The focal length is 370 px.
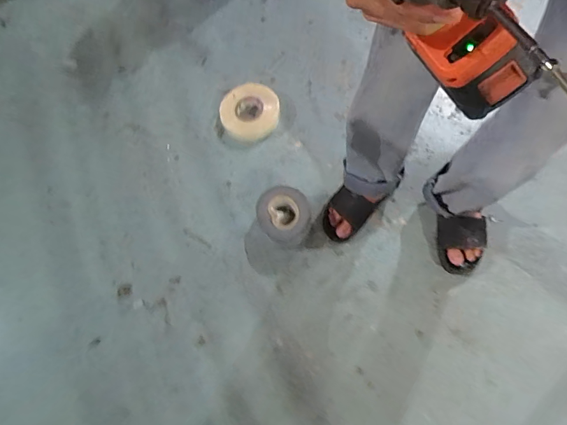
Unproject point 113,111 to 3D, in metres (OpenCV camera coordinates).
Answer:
(-0.536, -0.320, 1.166)

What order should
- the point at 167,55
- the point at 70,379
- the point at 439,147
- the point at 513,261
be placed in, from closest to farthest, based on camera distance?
the point at 70,379 → the point at 513,261 → the point at 439,147 → the point at 167,55

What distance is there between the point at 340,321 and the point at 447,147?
0.58m

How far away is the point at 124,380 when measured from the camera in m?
0.87

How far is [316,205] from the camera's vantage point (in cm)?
100.7

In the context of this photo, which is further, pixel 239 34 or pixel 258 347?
pixel 239 34

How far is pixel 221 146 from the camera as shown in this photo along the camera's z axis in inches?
44.60

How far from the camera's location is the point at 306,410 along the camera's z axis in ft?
2.79

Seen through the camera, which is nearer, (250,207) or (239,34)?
(250,207)

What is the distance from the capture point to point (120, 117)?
115.6 cm

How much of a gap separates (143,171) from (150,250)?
9.82 inches

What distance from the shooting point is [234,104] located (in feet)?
3.74

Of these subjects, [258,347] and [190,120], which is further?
[190,120]

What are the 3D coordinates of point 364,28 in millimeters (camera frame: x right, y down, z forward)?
(264, -604, 1213)

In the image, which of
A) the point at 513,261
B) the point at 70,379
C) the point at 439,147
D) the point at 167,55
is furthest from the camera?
the point at 167,55

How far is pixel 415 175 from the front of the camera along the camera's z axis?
1.05 meters

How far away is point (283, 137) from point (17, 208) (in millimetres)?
796

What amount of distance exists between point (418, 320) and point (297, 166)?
528mm

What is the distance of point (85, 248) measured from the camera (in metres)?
1.00

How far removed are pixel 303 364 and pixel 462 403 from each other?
0.37 meters

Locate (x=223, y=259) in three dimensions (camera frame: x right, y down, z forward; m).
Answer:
(-0.164, 0.130, 1.011)

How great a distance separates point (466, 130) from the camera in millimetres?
1056

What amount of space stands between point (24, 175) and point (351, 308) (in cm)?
98.1
